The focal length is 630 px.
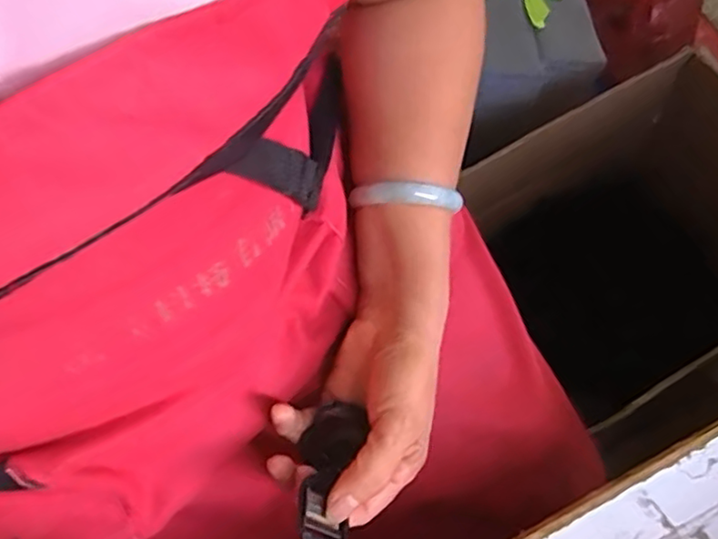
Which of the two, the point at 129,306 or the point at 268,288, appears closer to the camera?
the point at 129,306

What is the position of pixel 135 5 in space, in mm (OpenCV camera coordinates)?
(-68, -80, 199)

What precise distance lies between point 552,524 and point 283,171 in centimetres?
23.7

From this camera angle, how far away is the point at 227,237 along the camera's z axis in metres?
0.304

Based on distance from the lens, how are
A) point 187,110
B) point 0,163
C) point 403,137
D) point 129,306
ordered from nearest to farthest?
point 0,163
point 187,110
point 129,306
point 403,137

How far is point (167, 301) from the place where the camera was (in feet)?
0.968

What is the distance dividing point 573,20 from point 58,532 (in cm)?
95.0

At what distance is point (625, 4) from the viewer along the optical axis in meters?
1.018

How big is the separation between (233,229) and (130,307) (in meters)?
0.058

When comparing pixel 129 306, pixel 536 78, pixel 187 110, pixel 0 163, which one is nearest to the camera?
pixel 0 163

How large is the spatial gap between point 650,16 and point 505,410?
86.2 cm

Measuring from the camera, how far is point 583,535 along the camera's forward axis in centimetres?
32.9

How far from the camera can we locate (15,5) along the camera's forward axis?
0.185 metres

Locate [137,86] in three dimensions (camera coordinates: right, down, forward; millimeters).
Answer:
(-72, -59, 211)

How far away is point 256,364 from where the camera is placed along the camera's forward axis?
1.152 ft

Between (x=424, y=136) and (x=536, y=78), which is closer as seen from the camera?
(x=424, y=136)

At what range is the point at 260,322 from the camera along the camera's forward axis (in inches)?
13.46

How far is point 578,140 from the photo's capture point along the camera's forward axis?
3.492 ft

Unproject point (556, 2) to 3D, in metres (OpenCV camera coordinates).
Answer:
(0.307, -0.413, 0.974)

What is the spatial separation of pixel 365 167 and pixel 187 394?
0.164 meters

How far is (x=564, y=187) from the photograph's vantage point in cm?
110.1

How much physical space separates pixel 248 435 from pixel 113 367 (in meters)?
0.107

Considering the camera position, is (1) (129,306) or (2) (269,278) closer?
(1) (129,306)
